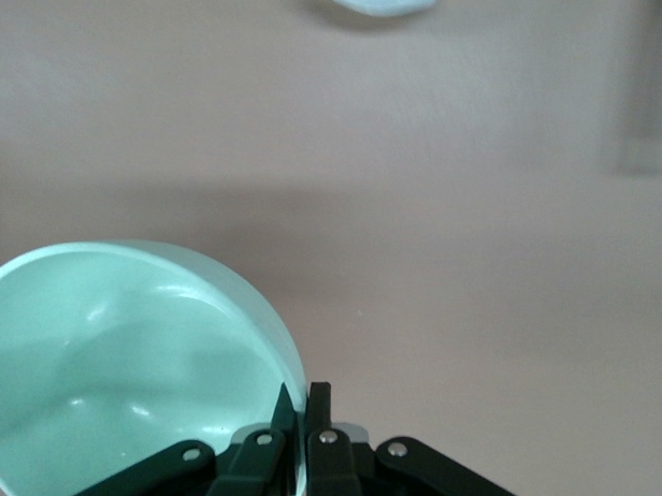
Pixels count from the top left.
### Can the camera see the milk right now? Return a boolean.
false

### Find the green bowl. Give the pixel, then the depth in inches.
(127, 359), 7.7 inches

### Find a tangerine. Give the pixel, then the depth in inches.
The camera can't see the tangerine from here.

